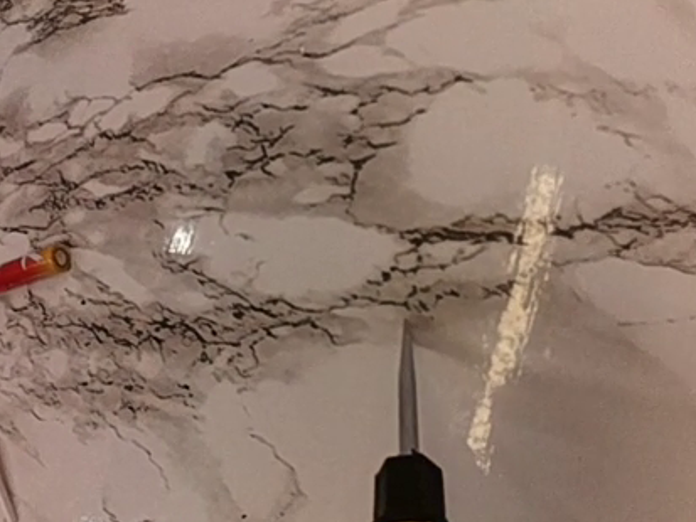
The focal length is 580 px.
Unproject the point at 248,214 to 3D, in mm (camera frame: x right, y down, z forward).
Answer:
(-30, -14, 175)

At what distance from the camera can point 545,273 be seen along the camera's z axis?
14.5 centimetres

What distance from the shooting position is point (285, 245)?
0.554ft

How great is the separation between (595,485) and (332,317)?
0.083m

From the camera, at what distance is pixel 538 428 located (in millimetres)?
135

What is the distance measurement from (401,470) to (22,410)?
0.503ft

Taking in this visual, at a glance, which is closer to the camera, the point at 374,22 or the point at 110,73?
the point at 374,22

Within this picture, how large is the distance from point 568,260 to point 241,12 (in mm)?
145

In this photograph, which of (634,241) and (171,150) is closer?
(634,241)

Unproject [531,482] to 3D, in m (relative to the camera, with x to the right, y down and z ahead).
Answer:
(0.045, 0.055, 0.132)

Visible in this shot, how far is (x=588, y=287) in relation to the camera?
14.1 cm

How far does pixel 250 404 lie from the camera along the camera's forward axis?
0.522 ft

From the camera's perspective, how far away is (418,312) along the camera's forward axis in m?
0.152

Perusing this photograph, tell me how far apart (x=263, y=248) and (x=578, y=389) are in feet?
0.317

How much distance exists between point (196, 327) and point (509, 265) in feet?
0.304

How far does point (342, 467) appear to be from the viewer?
5.79 inches

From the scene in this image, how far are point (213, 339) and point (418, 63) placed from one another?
104 mm

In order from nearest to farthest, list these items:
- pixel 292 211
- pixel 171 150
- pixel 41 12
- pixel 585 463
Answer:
1. pixel 585 463
2. pixel 292 211
3. pixel 171 150
4. pixel 41 12

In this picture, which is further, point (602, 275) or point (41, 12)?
point (41, 12)

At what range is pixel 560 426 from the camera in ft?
0.439

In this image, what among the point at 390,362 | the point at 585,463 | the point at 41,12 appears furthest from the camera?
the point at 41,12

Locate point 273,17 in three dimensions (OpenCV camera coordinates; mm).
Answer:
(-27, -87, 195)

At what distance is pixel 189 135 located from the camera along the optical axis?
191mm
